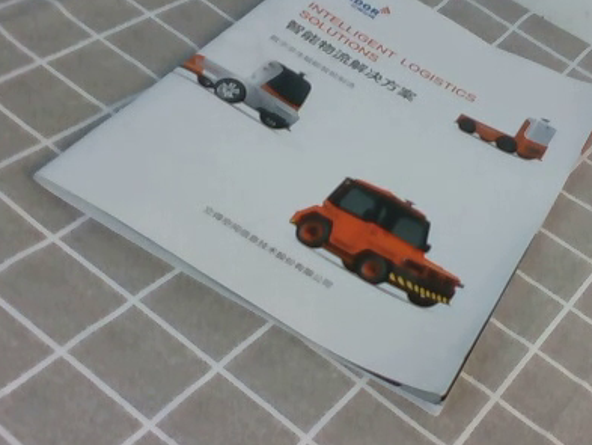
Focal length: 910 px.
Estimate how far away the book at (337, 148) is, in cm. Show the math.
Actual size ≈ 21.1 cm
Edge pixels: (184, 63), (522, 251)
Size in pixels = √((522 - 184)² + (251 - 63)²) = 387 px
Depth = focal length × actual size / size in pixels = 910 × 21.1 / 387 = 49.6 cm
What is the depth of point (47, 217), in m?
0.412
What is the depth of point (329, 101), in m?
0.516
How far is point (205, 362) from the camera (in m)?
0.385
